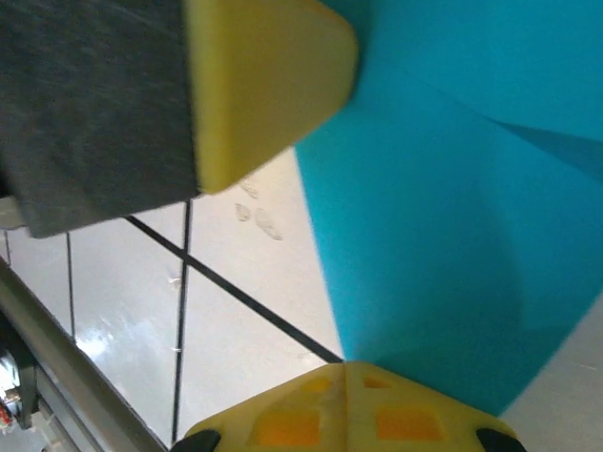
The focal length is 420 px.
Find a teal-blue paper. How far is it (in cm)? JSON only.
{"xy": [468, 246], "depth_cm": 8.2}
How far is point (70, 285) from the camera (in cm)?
22.3
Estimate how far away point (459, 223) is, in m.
0.082
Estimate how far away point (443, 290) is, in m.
0.085
